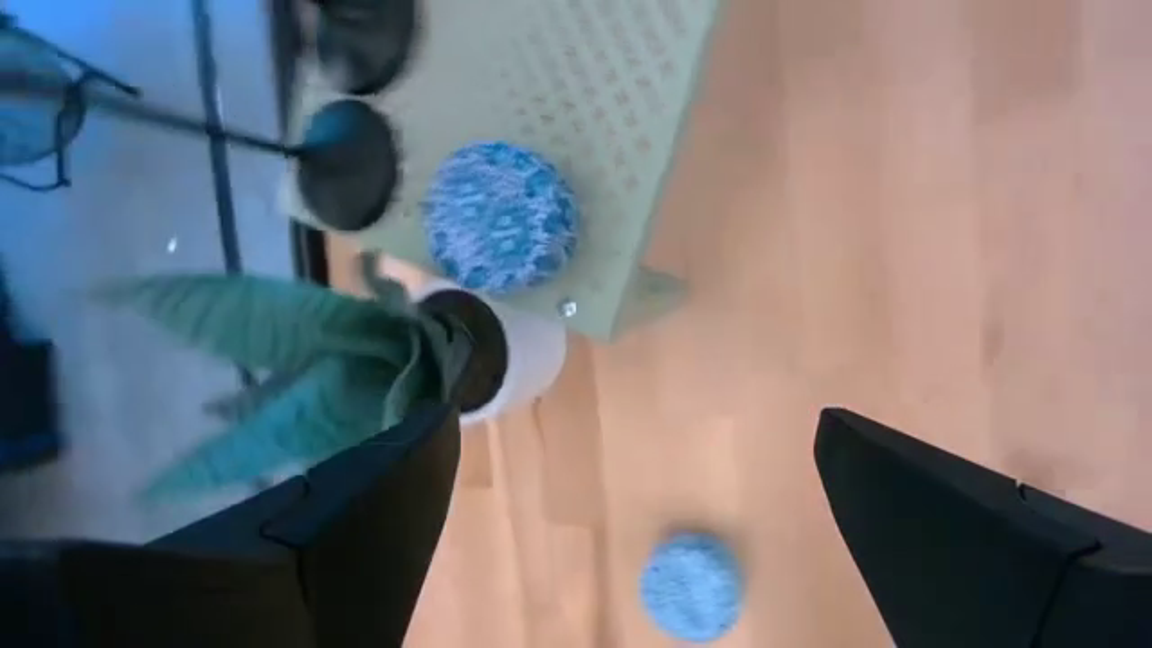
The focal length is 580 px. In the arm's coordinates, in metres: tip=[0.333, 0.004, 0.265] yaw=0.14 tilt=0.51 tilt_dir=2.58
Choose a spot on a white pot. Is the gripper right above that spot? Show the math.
White pot: pixel (533, 333)
Spot straight below the gripper: (776, 347)
Error right in the image ≈ -0.147 m
Error up in the image ≈ 0.010 m
Image right, in the arm's axes = (cos(yaw), sin(yaw)) = (cos(0.14), sin(0.14)) = (0.990, 0.140)
Image up, in the arm's axes = (-sin(yaw), cos(yaw)) = (-0.140, 0.990)
Move = error right × image right + error up × image up = -0.147 × (0.990, 0.140) + 0.010 × (-0.140, 0.990) = (-0.147, -0.011) m
Goal = tip + move = (0.333, 0.004) + (-0.147, -0.011) = (0.186, -0.007) m
Distance to move = √((-0.147)² + (-0.011)²) = 0.147 m
Lined up (within 0.02 m)? 0.147 ≥ 0.02, so no
